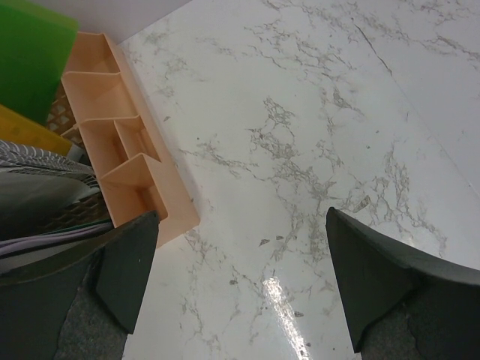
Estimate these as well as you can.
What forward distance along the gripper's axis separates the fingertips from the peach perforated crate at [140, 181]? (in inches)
6.4 inches
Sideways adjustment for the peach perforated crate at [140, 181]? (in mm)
Left by 134 millimetres
